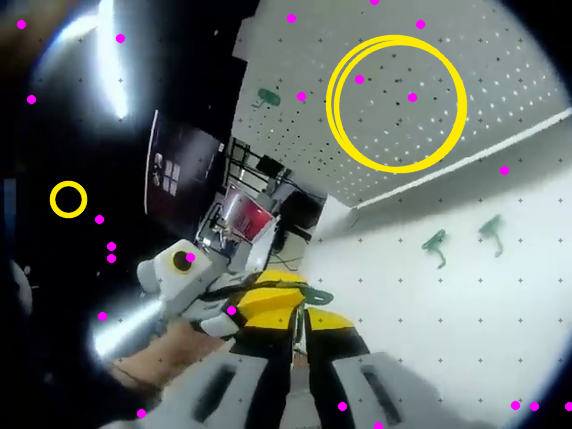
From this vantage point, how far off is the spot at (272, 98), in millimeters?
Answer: 277 mm
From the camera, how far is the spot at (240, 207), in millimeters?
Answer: 804 mm
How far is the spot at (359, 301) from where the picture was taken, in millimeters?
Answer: 309 mm
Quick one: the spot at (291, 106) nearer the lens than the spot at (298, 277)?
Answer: nope
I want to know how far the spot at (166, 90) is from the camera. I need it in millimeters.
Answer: 1554 mm
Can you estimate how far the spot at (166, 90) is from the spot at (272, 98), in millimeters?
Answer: 2550 mm
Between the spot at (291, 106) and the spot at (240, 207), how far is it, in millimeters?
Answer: 593 mm
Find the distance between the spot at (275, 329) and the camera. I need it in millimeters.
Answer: 76 mm
